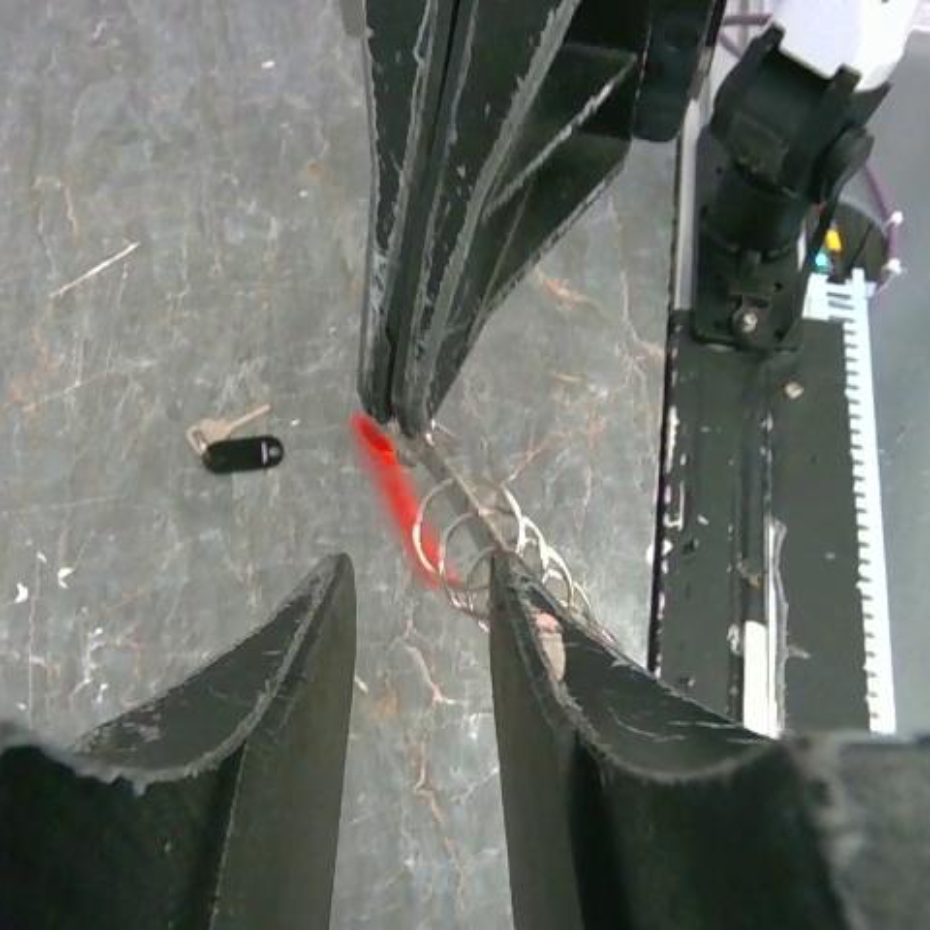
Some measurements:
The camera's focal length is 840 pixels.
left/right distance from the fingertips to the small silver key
left: 13.2 centimetres

